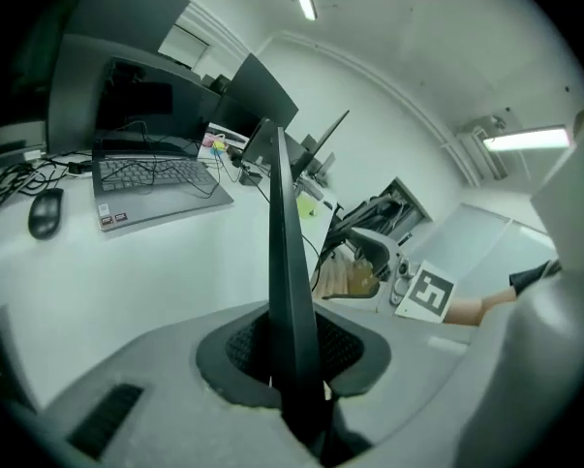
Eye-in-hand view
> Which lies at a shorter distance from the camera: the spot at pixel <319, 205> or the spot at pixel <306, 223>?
spot at pixel <306, 223>
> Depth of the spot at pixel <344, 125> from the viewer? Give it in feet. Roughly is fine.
7
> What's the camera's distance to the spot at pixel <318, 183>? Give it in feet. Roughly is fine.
7
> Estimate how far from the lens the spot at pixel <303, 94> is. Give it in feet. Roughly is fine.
7
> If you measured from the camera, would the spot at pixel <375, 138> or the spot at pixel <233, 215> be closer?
spot at pixel <233, 215>
